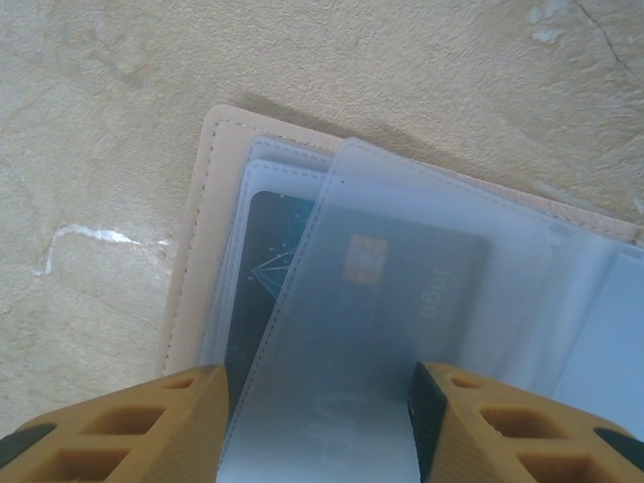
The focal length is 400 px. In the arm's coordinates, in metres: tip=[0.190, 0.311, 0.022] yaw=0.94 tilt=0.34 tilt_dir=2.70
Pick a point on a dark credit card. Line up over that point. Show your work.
Dark credit card: pixel (382, 292)
Going straight down, the gripper lands at: (322, 379)
Error right in the image ~ 0.014 m
Error up in the image ~ 0.021 m
Image right, in the arm's axes = (cos(yaw), sin(yaw)) = (cos(0.94), sin(0.94)) = (0.590, 0.808)
Image up, in the arm's axes = (-sin(yaw), cos(yaw)) = (-0.808, 0.590)
Move = error right * image right + error up * image up = 0.014 * (0.590, 0.808) + 0.021 * (-0.808, 0.590) = (-0.009, 0.024) m
Target = tip + move = (0.190, 0.311) + (-0.009, 0.024) = (0.181, 0.335) m
Distance to move = sqrt((-0.009)**2 + 0.024**2) = 0.026 m
Lined up to begin with (within 0.02 m)? 0.026 >= 0.02, so no
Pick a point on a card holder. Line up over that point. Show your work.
Card holder: pixel (191, 262)
Going straight down, the gripper lands at: (322, 379)
Error right in the image ~ -0.035 m
Error up in the image ~ 0.026 m
Image right, in the arm's axes = (cos(yaw), sin(yaw)) = (cos(0.94), sin(0.94)) = (0.590, 0.808)
Image up, in the arm's axes = (-sin(yaw), cos(yaw)) = (-0.808, 0.590)
Move = error right * image right + error up * image up = -0.035 * (0.590, 0.808) + 0.026 * (-0.808, 0.590) = (-0.042, -0.013) m
Target = tip + move = (0.190, 0.311) + (-0.042, -0.013) = (0.148, 0.298) m
Distance to move = sqrt((-0.042)**2 + (-0.013)**2) = 0.044 m
Lined up to begin with (within 0.02 m)? 0.044 >= 0.02, so no
